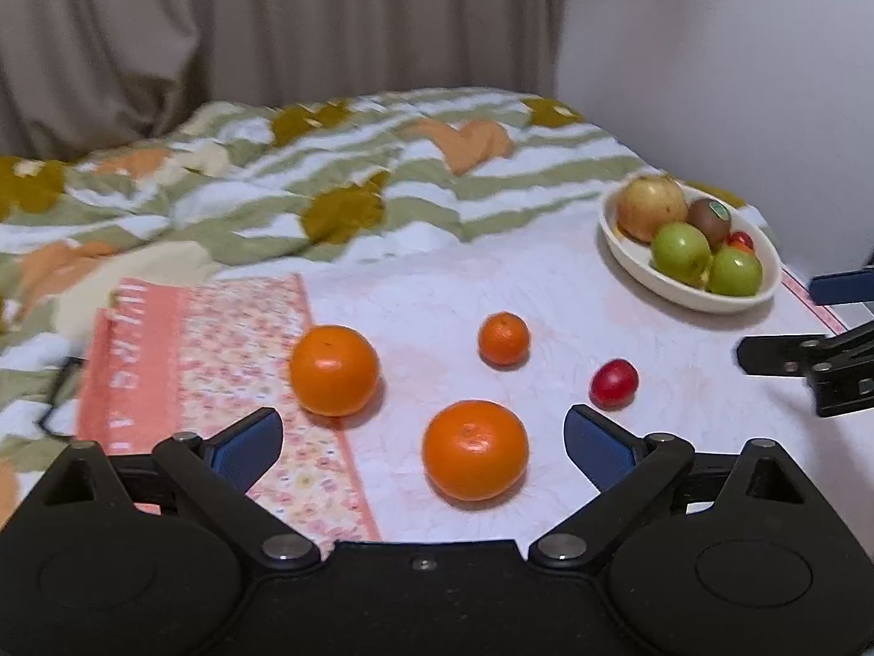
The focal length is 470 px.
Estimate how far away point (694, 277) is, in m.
0.358
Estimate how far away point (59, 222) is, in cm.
70.3
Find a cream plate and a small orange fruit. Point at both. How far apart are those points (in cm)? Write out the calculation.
Cream plate: pixel (686, 294), depth ≈ 33.3 cm
Small orange fruit: pixel (335, 365), depth ≈ 27.1 cm
Offset across the image ≈ 26.6 cm
Depth offset = 33.3 − 27.1 = 6.2 cm
Distance = √(offset across the image² + depth offset²) = √(26.6² + 6.2²) = 27.3 cm
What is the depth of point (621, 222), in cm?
42.7
